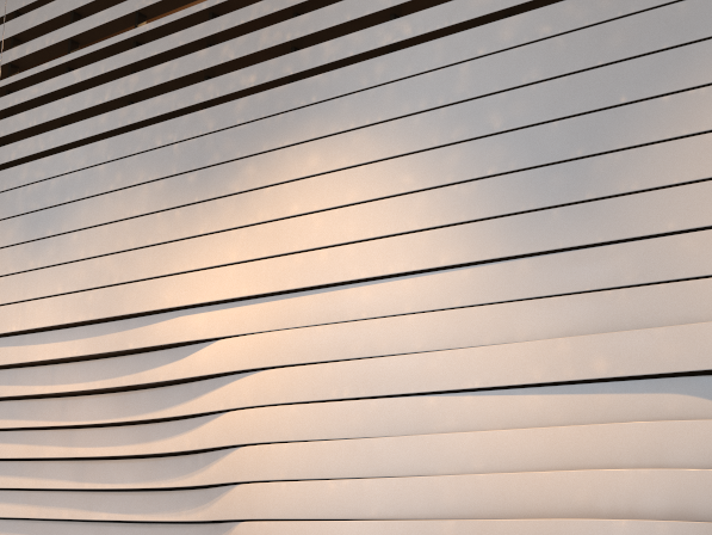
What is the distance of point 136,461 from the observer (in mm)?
5882

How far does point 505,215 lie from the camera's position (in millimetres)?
4430

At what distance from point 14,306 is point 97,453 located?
1015 mm

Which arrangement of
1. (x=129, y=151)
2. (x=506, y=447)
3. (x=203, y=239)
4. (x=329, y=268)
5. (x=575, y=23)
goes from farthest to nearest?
(x=129, y=151) > (x=203, y=239) > (x=329, y=268) > (x=575, y=23) > (x=506, y=447)

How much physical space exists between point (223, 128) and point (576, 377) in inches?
95.5

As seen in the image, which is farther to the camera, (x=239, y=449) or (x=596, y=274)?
(x=239, y=449)

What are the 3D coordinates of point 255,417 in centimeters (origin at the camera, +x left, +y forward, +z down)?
(48, 495, 71)

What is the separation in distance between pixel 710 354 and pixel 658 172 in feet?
2.47

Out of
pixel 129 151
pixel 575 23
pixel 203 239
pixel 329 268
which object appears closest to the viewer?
pixel 575 23

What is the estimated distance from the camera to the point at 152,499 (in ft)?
19.2

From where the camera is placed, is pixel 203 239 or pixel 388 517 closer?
pixel 388 517

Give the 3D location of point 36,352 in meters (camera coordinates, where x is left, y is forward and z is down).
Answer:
(1.86, 6.09, 0.49)

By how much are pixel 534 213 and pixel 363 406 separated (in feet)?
3.59

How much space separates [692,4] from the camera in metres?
4.15

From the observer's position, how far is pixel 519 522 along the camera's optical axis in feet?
11.1

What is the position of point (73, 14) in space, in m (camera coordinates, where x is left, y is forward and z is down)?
(1.72, 6.65, -1.52)

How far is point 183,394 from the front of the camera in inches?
215

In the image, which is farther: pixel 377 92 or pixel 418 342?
pixel 377 92

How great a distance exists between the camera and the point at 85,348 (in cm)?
584

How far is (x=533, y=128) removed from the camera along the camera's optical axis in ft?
14.5

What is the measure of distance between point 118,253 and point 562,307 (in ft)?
8.72

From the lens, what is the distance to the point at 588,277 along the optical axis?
4.13 metres

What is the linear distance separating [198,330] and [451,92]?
172 centimetres
